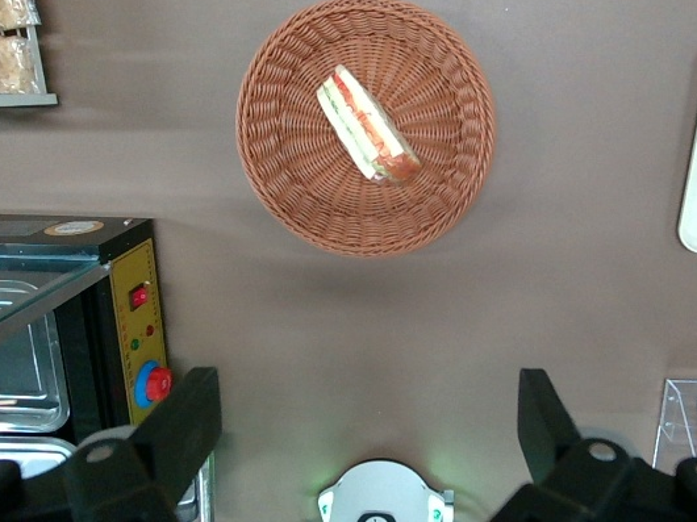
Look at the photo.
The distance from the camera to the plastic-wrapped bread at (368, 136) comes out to 52.1 cm.
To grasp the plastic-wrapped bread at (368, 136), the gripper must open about 5.5 cm.
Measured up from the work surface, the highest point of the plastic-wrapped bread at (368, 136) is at 12.9 cm.
